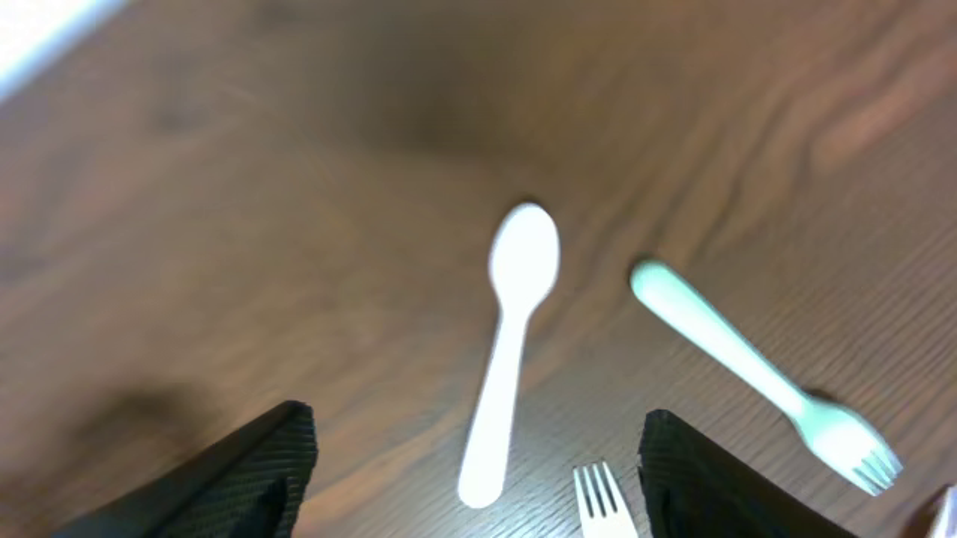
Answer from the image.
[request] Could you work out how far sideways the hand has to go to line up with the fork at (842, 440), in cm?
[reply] Probably 17.8 centimetres right.
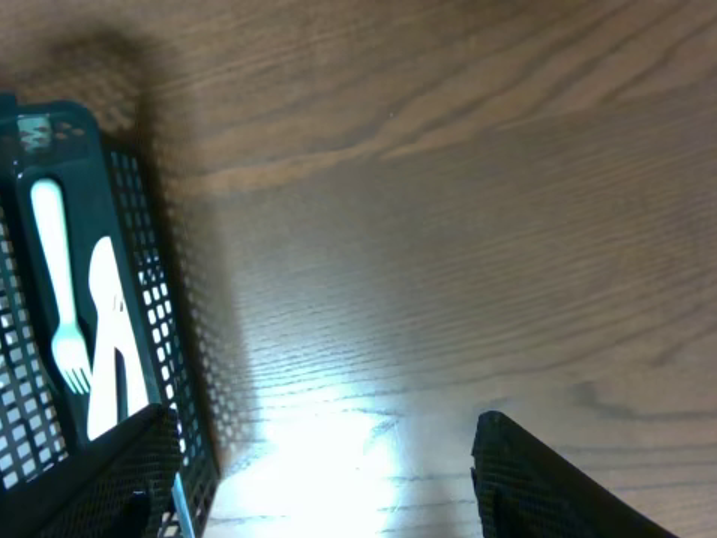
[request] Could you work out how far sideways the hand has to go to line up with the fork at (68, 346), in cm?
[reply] Probably 18.5 centimetres left.
